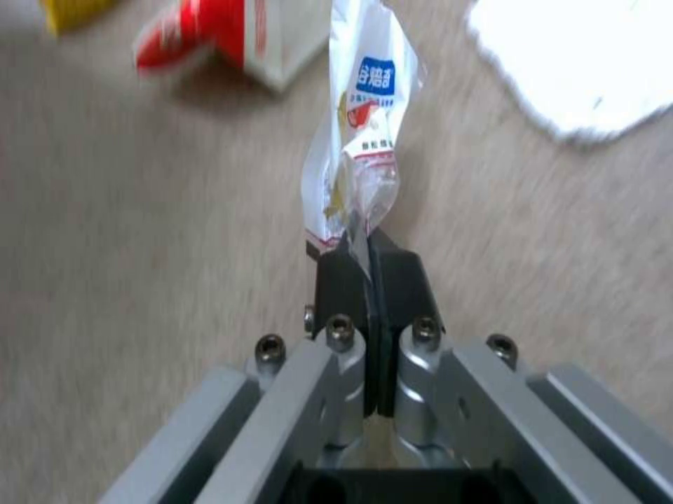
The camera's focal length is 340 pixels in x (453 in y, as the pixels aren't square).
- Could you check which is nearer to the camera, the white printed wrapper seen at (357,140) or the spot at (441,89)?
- The white printed wrapper seen at (357,140)
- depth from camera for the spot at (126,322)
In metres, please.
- 0.147 m
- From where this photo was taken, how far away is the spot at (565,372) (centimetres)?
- 7.5 cm
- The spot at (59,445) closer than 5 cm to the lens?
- No
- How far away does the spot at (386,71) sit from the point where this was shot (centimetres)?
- 14.2 cm
